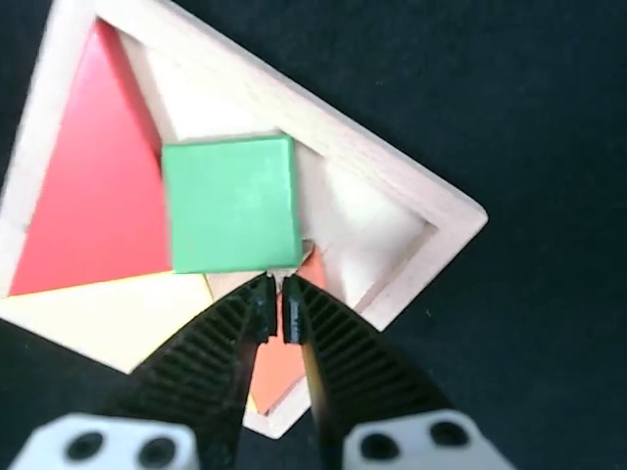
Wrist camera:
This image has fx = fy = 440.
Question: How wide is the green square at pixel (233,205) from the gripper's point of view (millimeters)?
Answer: 38

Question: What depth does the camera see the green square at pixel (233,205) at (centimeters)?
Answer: 12.4

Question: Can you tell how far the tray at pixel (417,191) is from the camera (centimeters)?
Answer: 12.7

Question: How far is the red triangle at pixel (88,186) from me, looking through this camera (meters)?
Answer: 0.129

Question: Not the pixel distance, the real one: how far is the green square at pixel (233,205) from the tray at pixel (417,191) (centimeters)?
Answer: 5.3

